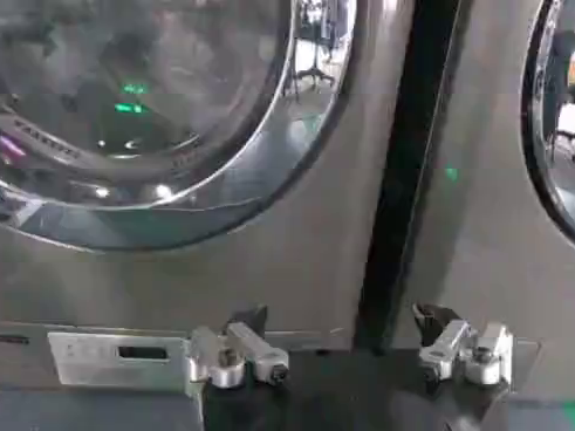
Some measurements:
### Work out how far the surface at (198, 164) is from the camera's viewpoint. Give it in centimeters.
About 52.5 centimeters.

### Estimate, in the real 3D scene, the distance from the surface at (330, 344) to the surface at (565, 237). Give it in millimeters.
About 406 millimeters.

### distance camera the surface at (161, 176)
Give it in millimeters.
About 529 millimeters.

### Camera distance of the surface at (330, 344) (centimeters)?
About 66.2 centimeters.

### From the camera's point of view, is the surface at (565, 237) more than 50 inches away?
No.

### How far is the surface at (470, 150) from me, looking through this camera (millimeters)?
About 486 millimeters.

